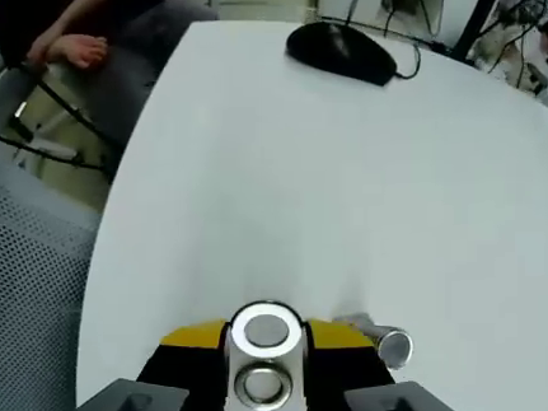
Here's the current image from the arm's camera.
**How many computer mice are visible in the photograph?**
There is one computer mouse visible.

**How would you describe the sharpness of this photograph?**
Somewhat soft and blurry.

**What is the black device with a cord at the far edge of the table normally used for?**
Controlling a computer's pointer.

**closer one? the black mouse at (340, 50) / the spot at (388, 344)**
The spot at (388, 344)

